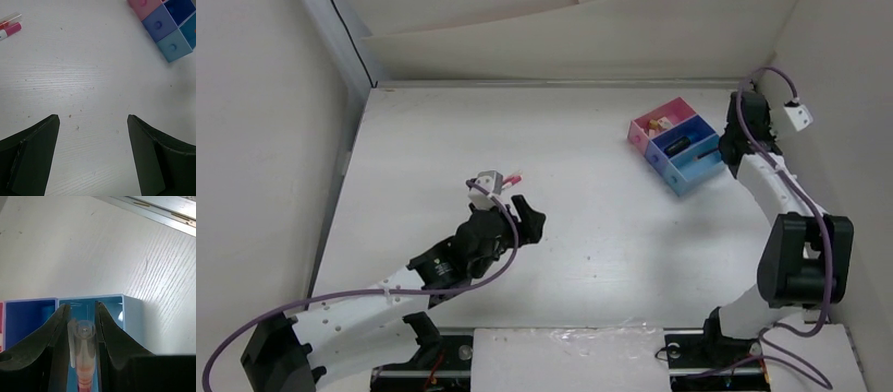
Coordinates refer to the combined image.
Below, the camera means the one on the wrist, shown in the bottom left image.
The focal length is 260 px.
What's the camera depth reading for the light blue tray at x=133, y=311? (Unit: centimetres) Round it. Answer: 27
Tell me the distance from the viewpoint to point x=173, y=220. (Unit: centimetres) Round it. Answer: 30
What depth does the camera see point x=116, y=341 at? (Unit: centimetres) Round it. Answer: 9
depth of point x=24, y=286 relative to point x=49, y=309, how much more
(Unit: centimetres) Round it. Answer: 5
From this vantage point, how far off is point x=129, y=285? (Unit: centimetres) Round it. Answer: 32
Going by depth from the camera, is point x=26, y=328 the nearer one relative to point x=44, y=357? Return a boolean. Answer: false
